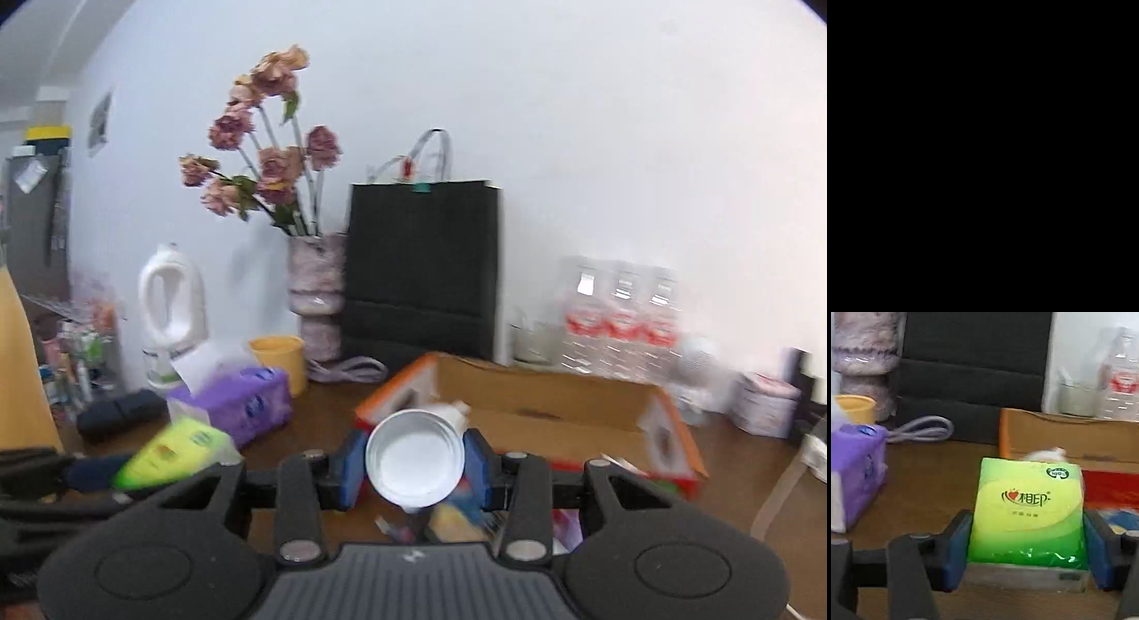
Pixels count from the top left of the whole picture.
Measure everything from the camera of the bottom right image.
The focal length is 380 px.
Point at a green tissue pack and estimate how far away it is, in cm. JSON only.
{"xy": [1029, 510], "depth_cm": 14.6}
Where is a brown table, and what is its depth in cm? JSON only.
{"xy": [910, 492], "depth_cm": 43.0}
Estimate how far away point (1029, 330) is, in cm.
59.9
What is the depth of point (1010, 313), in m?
0.595
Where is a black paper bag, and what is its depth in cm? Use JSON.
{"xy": [981, 340], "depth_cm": 60.6}
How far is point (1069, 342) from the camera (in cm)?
71.4
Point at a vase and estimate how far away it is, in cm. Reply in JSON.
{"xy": [865, 350], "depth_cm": 59.9}
